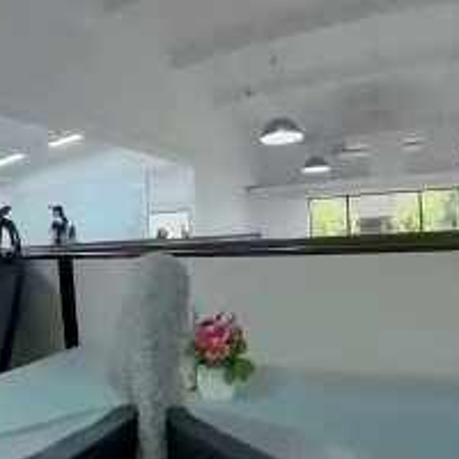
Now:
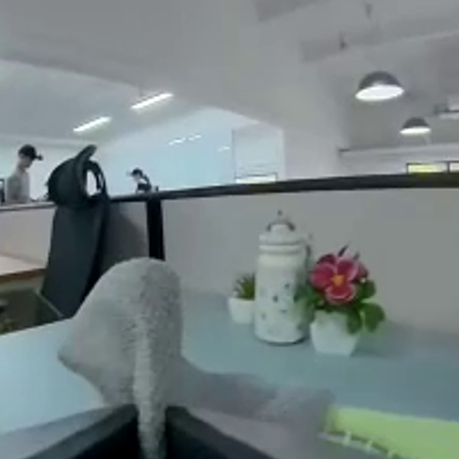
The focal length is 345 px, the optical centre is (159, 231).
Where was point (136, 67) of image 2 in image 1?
[51, 109]
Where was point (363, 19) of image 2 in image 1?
[269, 68]
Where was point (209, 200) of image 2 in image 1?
[116, 262]
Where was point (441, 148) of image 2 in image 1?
[340, 183]
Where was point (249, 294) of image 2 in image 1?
hidden
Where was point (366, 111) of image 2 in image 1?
[270, 153]
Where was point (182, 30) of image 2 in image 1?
[98, 76]
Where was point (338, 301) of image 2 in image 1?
[215, 359]
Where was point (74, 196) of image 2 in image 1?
out of view
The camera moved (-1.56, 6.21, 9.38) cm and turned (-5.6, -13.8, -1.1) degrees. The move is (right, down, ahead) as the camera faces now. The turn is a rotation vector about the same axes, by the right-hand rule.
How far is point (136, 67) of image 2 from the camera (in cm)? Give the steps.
In image 1: (51, 109)
Lens distortion: too large to triangulate
Depth ~ 286.4 cm
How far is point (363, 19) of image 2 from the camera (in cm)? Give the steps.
In image 1: (269, 68)
Lens distortion: too large to triangulate
Depth ~ 361.9 cm
